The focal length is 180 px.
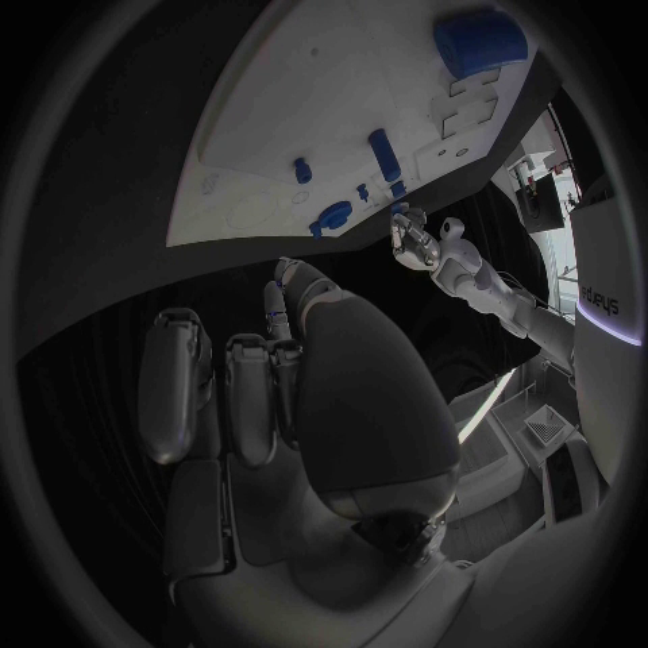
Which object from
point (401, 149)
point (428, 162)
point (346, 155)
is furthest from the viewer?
point (428, 162)

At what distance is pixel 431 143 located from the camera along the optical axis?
0.166m

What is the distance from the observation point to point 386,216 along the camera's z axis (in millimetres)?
466

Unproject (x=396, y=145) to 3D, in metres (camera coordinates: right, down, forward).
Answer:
(0.088, -0.165, 0.161)

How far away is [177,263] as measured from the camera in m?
0.196

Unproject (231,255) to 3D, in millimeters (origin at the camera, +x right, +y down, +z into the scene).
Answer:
(-148, -89, 271)

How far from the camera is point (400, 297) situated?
1.004 metres

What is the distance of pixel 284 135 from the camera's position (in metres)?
0.095

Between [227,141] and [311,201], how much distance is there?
0.529 feet

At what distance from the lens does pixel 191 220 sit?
140 mm

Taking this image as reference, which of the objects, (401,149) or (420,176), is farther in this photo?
(420,176)

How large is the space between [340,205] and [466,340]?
121.2cm

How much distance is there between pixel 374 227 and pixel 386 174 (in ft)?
1.529

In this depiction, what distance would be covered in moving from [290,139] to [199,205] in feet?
0.315

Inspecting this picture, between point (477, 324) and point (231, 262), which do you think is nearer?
point (231, 262)

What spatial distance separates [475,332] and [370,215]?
45.10 inches

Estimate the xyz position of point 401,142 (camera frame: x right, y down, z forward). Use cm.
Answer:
(9.3, -16.7, 15.7)

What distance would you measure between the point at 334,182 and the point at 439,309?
1058 millimetres

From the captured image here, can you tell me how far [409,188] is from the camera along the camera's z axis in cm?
29.4

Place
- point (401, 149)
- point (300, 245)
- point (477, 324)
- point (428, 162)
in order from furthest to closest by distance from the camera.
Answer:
point (477, 324), point (300, 245), point (428, 162), point (401, 149)

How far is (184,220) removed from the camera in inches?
5.26

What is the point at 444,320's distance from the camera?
977 mm

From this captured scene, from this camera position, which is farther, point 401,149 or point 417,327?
point 417,327
